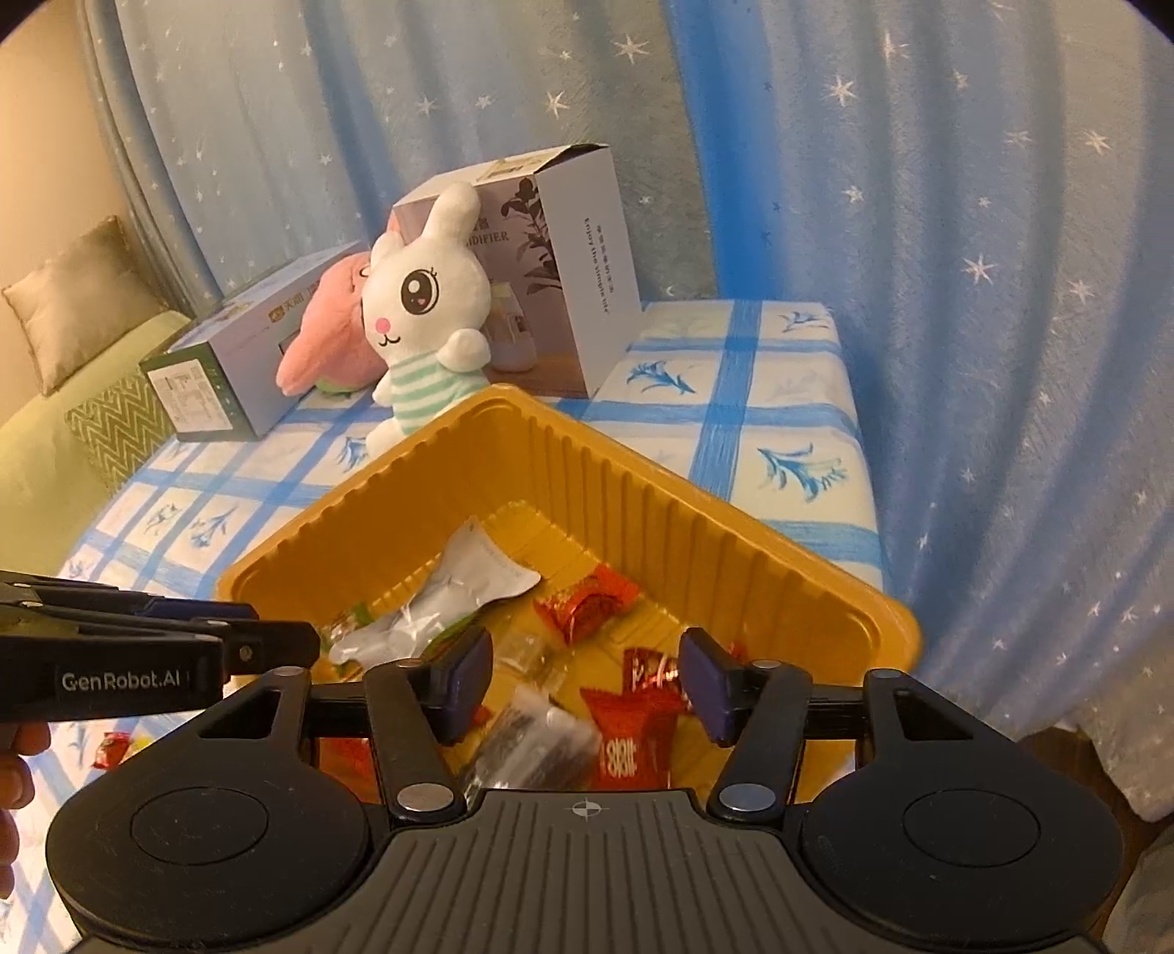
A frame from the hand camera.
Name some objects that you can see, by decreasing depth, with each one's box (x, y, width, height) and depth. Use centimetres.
1. green patterned cushion: [65, 370, 109, 120]; 95.2 cm
2. gray green cardboard box: [140, 242, 225, 199]; 47.2 cm
3. pink plush toy: [276, 252, 111, 144]; 46.2 cm
4. humidifier box: [393, 145, 249, 252]; 34.1 cm
5. white bunny plush toy: [362, 183, 130, 276]; 32.7 cm
6. yellow plastic bin: [217, 385, 702, 416]; 30.5 cm
7. clear plastic packet: [329, 520, 212, 149]; 29.1 cm
8. red wrapped candy: [534, 564, 105, 81]; 25.5 cm
9. clear plastic packet: [495, 627, 70, 58]; 25.2 cm
10. red wrapped candy: [621, 647, 59, 47]; 22.9 cm
11. clear plastic packet: [461, 684, 139, 116]; 20.9 cm
12. red wrapped candy: [580, 687, 105, 103]; 19.3 cm

